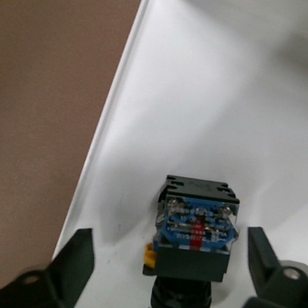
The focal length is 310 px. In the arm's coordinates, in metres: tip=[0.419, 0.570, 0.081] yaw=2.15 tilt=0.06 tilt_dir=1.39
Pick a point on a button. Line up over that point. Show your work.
Button: at (195, 231)
Going straight down, the gripper lands at: (170, 236)
Error right in the image ≈ 0.011 m
Error up in the image ≈ 0.017 m
Image right, in the arm's axes = (cos(yaw), sin(yaw)) = (cos(2.15), sin(2.15)) = (-0.547, 0.837)
Image up, in the arm's axes = (-sin(yaw), cos(yaw)) = (-0.837, -0.547)
Move = error right × image right + error up × image up = 0.011 × (-0.547, 0.837) + 0.017 × (-0.837, -0.547) = (-0.020, 0.000) m
New position = tip + move = (0.419, 0.570) + (-0.020, 0.000) = (0.399, 0.570) m
Length of the move = √((-0.020)² + 0.000²) = 0.02000 m
Lined up before the move (within 0.02 m)? 0.02000 ≥ 0.02, so no
